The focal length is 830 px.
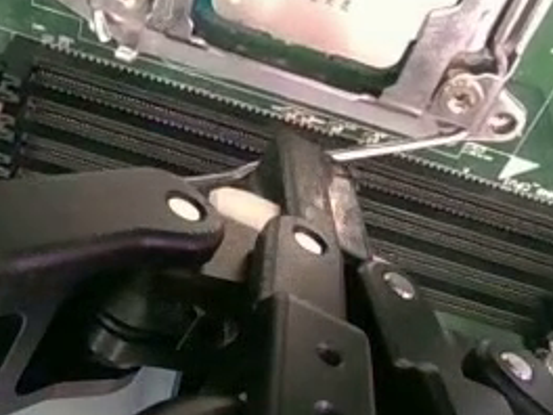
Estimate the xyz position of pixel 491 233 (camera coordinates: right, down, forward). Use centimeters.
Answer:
(5.0, 0.6, 19.7)

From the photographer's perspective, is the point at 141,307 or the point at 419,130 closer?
the point at 141,307

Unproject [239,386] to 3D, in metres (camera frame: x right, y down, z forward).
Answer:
(-0.004, 0.020, 0.091)

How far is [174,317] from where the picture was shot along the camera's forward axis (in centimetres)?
10.9

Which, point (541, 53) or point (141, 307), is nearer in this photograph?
point (141, 307)

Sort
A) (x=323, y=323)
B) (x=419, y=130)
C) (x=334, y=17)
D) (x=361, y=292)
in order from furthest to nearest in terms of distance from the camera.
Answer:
(x=419, y=130), (x=334, y=17), (x=361, y=292), (x=323, y=323)

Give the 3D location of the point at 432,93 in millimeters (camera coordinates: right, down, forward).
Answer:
(32, -23, 171)

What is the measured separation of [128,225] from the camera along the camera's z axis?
10.0 cm

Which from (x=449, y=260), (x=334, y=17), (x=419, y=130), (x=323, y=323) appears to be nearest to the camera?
(x=323, y=323)

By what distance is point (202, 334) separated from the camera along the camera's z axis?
0.366 feet

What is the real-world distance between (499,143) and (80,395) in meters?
0.11

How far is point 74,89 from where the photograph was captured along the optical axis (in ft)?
0.59

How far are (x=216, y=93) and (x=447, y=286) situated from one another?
76 millimetres

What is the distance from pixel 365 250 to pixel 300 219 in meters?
0.01

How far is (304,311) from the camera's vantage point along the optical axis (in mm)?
97

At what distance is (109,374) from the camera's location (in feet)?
0.35

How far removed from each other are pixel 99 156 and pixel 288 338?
0.370 ft

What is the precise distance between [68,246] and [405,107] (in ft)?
0.33

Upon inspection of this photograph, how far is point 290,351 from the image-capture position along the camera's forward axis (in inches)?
3.47

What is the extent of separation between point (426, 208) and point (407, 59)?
0.140 ft

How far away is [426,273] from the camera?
0.21 m

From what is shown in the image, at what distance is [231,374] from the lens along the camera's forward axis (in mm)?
97

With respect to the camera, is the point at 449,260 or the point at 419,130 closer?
the point at 419,130
